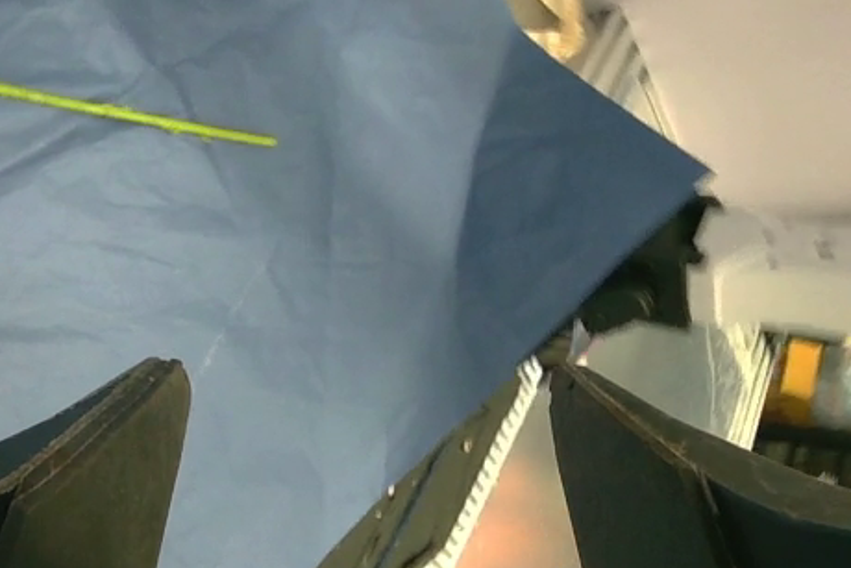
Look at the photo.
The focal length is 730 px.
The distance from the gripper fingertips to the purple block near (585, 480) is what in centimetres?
I can't answer that: there isn't a purple block in the photo.

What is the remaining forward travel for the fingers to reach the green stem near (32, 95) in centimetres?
17 cm.

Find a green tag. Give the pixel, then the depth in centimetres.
I don't see the green tag anywhere in the frame.

